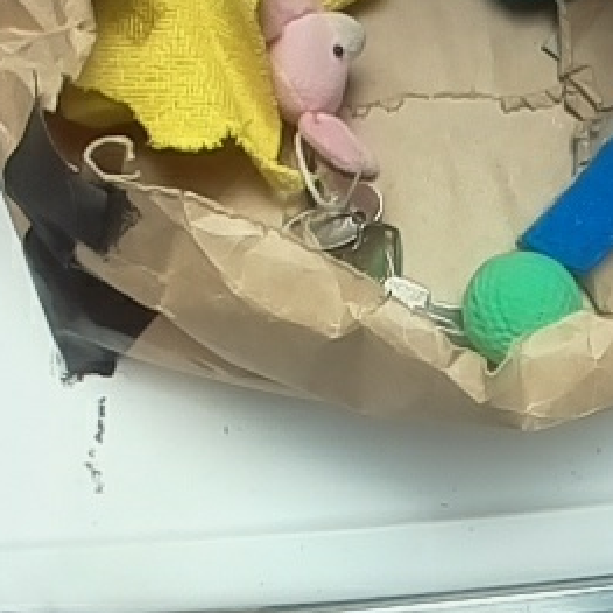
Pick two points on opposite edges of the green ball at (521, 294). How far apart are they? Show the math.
Actual size: about 4.0 cm
Endpoints: (463, 332), (562, 268)
Size in the image = sqrt((562 - 463)^2 + (332 - 268)^2) = 118 px
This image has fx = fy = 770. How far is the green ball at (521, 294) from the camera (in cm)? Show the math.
Depth = focal length * actual size / size in the image = 770 * 4.0 / 118 = 26.1 cm
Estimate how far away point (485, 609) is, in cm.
28.0
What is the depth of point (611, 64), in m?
0.30
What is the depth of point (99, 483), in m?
0.28
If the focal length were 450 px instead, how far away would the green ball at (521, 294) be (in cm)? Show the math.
Depth = focal length * actual size / size in the image = 450 * 4.0 / 118 = 15.3 cm
